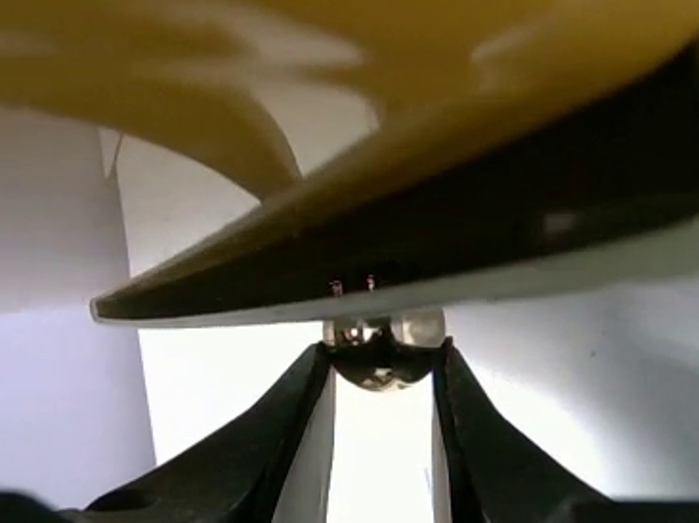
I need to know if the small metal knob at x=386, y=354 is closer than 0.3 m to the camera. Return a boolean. True
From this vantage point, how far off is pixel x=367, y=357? About 0.134 m
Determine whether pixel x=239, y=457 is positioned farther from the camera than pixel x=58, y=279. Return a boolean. False
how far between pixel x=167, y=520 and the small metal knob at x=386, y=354 About 0.071 m
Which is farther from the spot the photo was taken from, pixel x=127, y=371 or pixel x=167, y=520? Pixel x=127, y=371
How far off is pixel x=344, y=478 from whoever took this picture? About 0.329 m
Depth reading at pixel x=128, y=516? About 0.069 m
